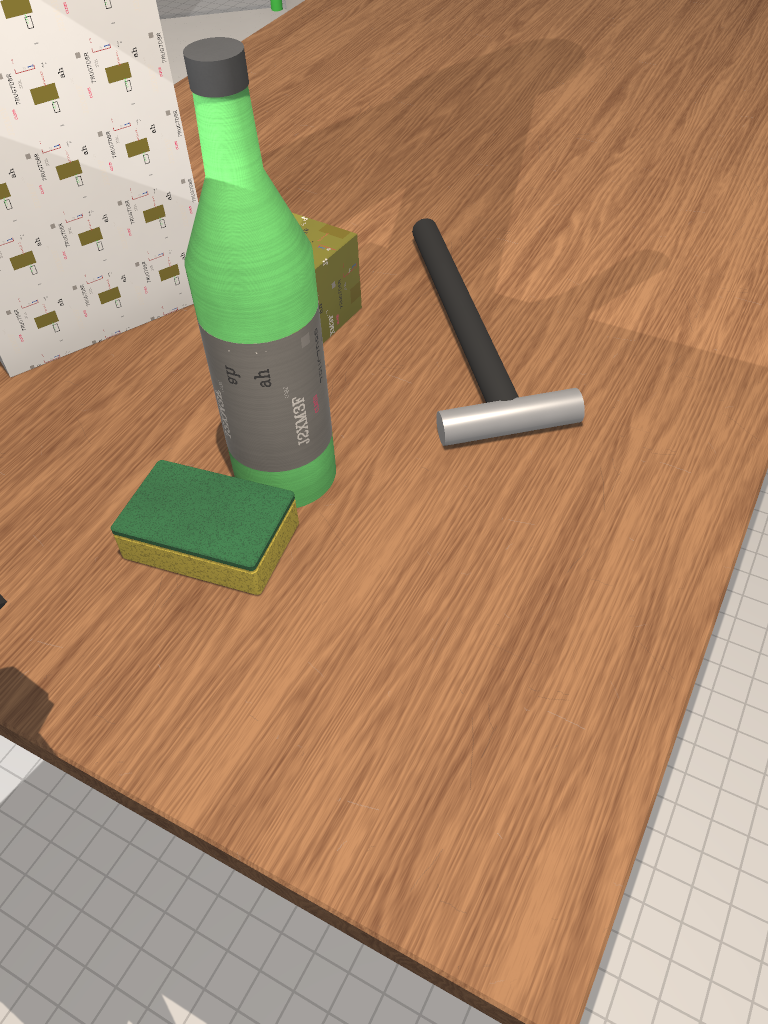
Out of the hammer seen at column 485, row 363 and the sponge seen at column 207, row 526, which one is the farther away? The hammer
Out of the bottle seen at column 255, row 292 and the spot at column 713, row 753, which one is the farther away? The spot at column 713, row 753
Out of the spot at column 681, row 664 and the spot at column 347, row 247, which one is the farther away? The spot at column 347, row 247
